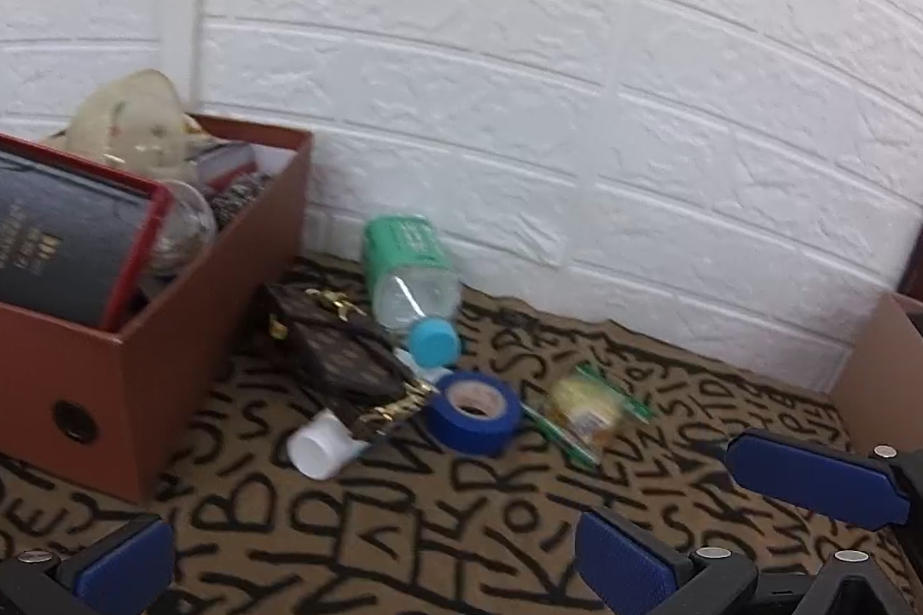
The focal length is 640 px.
If this photo were cut into a left photo and a right photo, which one, right or left, would the white tube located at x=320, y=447 mostly fit into?
Answer:
left
To push the red-rimmed black box located at x=21, y=223 aside, should the gripper travel along the right or left part of the frame?
Answer:
left
